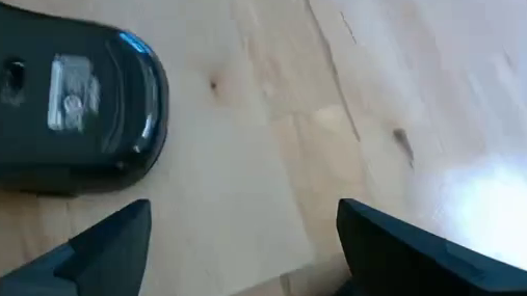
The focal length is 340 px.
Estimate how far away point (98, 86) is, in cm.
11.1
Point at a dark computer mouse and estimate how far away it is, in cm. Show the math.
Position in the image: (28, 90)
Edge pixels: (24, 190), (28, 12)
Apparent span = sqrt((28 - 24)**2 + (190 - 12)**2) = 178 px
Actual span ~ 5.7 cm
Distance from the camera = focal length * actual span / apparent span = 340 * 5.7 / 178 = 10.9 cm
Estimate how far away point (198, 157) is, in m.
0.145
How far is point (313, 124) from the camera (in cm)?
16.4
